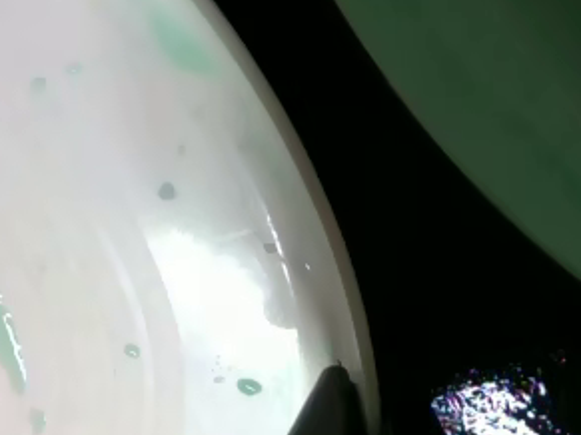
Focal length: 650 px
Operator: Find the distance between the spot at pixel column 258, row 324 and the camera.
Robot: Around 10.0 centimeters.
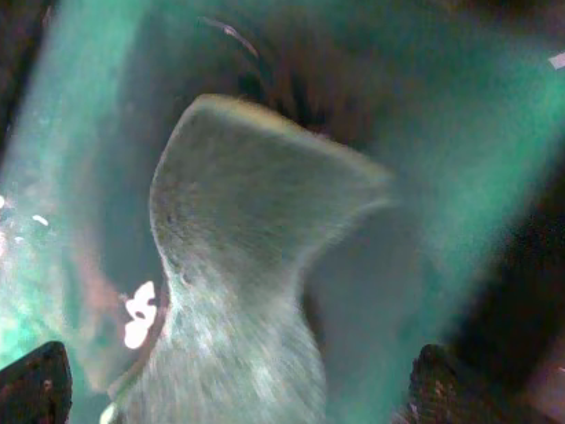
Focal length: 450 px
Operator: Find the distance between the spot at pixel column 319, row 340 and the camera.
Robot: Around 16.7 centimeters.
